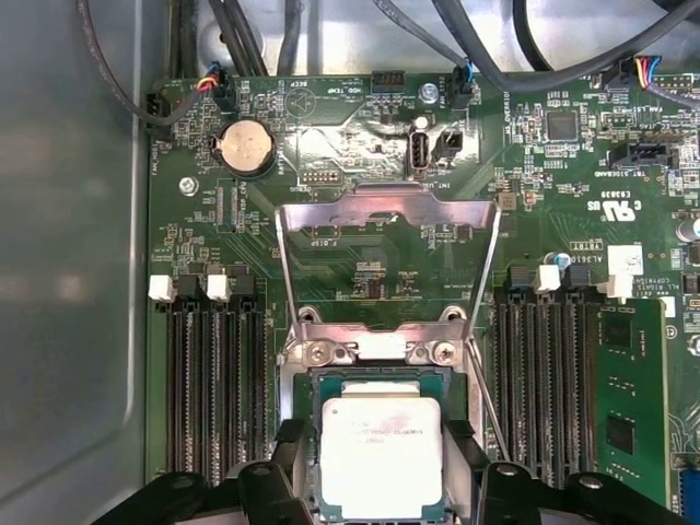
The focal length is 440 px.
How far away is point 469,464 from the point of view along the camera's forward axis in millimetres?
116

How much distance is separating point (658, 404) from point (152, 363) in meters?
0.172

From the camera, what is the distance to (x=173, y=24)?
7.36 inches

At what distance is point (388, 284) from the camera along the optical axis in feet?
0.545

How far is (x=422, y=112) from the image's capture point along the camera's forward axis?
0.170 m

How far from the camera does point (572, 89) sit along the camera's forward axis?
16.9 centimetres

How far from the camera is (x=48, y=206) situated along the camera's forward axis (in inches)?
4.64

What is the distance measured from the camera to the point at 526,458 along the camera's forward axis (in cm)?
15.9

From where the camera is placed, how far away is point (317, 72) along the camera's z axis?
0.187m

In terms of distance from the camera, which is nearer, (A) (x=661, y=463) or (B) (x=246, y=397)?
(A) (x=661, y=463)

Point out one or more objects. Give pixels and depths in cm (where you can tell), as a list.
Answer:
- cpu cover (388, 200)
- green card (629, 404): 14.0 cm

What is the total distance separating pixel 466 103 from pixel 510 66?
3.8 centimetres

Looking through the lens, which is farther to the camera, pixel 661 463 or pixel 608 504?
pixel 661 463

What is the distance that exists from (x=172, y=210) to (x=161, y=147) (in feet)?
0.085

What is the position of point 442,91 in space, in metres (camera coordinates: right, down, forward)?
(0.037, -0.069, 0.170)

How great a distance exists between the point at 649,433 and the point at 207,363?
0.150m

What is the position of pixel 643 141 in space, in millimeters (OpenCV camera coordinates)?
(114, -48, 165)

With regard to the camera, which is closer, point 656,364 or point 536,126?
point 656,364
